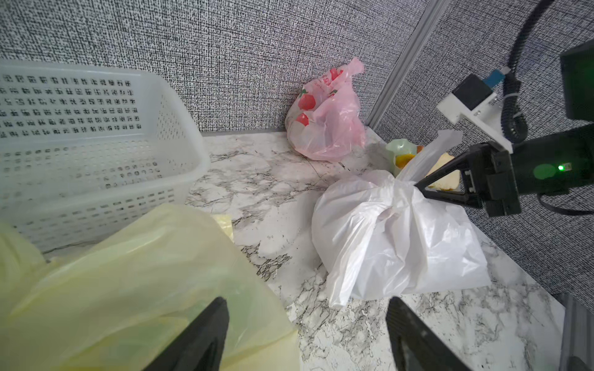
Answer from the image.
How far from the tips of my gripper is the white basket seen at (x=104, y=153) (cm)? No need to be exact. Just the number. 43
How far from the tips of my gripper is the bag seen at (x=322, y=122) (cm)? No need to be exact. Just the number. 43
